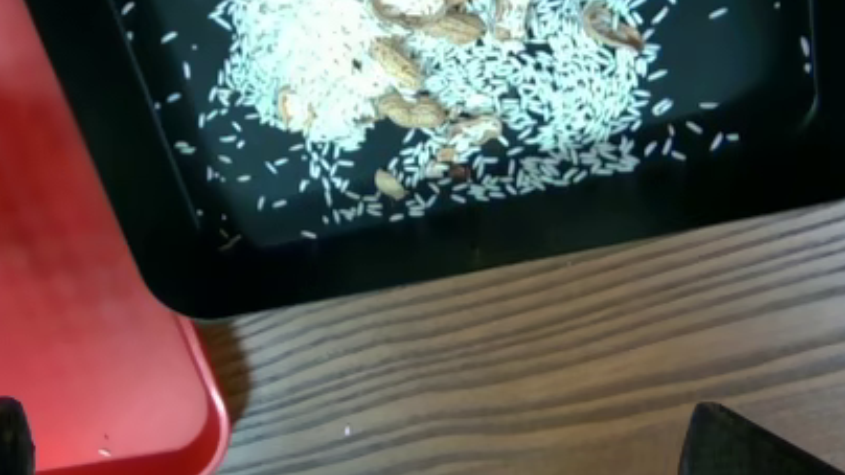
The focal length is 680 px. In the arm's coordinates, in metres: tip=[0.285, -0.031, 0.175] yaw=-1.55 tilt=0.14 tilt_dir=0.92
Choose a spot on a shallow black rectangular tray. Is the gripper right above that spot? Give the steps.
Shallow black rectangular tray: pixel (781, 124)
Spot straight below the gripper: (409, 125)
Offset right in the image: about 0.136 m
Offset up in the image: about 0.004 m
Image right, in the arm's axes = (cos(yaw), sin(yaw)) = (cos(-1.55), sin(-1.55)) = (0.021, -1.000)
Image up, in the arm's axes = (-sin(yaw), cos(yaw)) = (1.000, 0.021)
Move = offset right * image right + offset up * image up = 0.136 * (0.021, -1.000) + 0.004 * (1.000, 0.021) = (0.007, -0.136) m
Goal = tip + move = (0.285, -0.031) + (0.007, -0.136) = (0.292, -0.167) m
Length of the move = sqrt(0.007^2 + (-0.136)^2) = 0.136 m
Lined up (within 0.02 m)? 0.136 >= 0.02, so no
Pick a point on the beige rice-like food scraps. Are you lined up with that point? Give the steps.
Beige rice-like food scraps: pixel (423, 19)
Spot straight below the gripper: (409, 125)
Offset right in the image: about 0.004 m
Offset up in the image: about 0.040 m
Image right, in the arm's axes = (cos(yaw), sin(yaw)) = (cos(-1.55), sin(-1.55)) = (0.021, -1.000)
Image up, in the arm's axes = (-sin(yaw), cos(yaw)) = (1.000, 0.021)
Move = offset right * image right + offset up * image up = 0.004 * (0.021, -1.000) + 0.040 * (1.000, 0.021) = (0.040, -0.003) m
Goal = tip + move = (0.285, -0.031) + (0.040, -0.003) = (0.325, -0.034) m
Length of the move = sqrt(0.040^2 + (-0.003)^2) = 0.040 m
Lined up (within 0.02 m)? 0.040 >= 0.02, so no
